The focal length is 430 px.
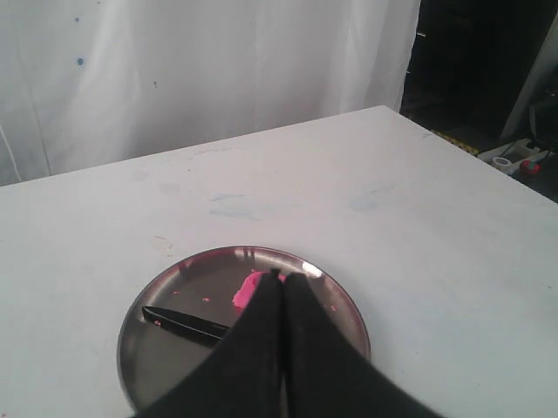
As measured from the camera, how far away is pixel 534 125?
2578 millimetres

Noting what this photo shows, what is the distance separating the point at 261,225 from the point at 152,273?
174 mm

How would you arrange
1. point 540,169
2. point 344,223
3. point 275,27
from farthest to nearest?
point 540,169 → point 275,27 → point 344,223

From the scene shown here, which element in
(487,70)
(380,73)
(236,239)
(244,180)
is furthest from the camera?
(487,70)

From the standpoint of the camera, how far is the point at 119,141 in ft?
2.659

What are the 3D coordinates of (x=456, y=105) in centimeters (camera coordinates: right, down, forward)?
(117.3, -55.3, 284.2)

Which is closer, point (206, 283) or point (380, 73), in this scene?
point (206, 283)

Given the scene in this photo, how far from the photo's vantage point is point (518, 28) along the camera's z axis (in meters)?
2.380

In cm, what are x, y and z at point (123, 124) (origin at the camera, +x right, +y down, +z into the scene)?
(-28.6, -12.2, 79.7)

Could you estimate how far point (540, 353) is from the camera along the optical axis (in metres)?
0.491

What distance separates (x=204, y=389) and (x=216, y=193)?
24.99 inches

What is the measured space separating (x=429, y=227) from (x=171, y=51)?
537 millimetres

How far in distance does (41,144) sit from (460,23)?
2.597 metres

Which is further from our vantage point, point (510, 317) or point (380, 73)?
point (380, 73)

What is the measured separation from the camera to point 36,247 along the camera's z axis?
560 mm

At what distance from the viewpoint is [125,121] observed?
0.797 meters

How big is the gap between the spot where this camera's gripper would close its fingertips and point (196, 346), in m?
0.373

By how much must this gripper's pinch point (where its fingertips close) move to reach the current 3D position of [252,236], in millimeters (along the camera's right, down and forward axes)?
(-39, 35, 495)

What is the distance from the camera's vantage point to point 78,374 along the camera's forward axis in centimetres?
42.1

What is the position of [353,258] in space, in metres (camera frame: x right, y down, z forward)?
(0.105, 0.095, 0.597)

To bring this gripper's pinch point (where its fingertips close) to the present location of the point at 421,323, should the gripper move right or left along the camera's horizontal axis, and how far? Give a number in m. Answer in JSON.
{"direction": "right", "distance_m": 0.168}

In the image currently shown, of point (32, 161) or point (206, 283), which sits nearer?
point (206, 283)

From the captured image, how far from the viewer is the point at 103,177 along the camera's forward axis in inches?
27.87

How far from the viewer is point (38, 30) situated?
0.664 metres

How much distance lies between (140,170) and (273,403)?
713 millimetres

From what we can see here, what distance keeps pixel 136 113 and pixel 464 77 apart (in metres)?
2.478

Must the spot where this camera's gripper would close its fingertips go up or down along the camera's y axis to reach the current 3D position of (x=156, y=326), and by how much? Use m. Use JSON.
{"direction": "down", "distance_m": 0.117}
